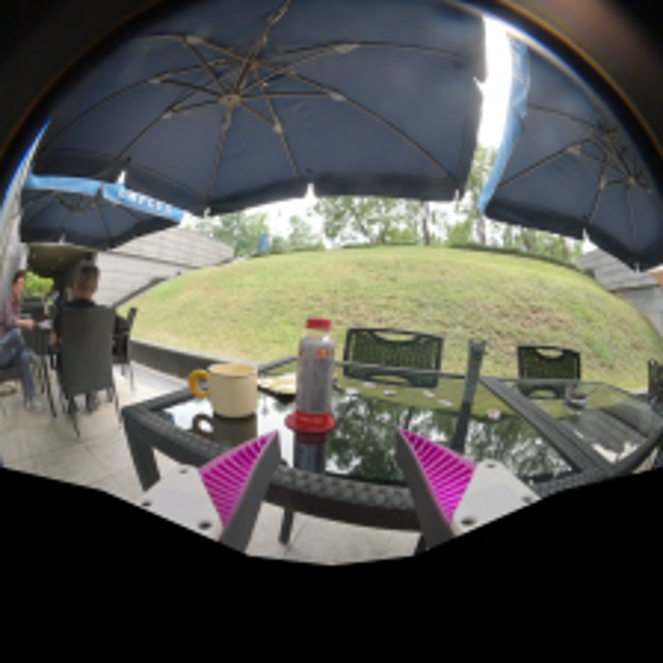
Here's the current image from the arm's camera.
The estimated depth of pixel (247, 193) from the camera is 2.22 m.
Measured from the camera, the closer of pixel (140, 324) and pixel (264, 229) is pixel (140, 324).
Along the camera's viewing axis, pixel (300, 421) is 0.41 m out.
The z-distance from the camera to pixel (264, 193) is 2.16 m.
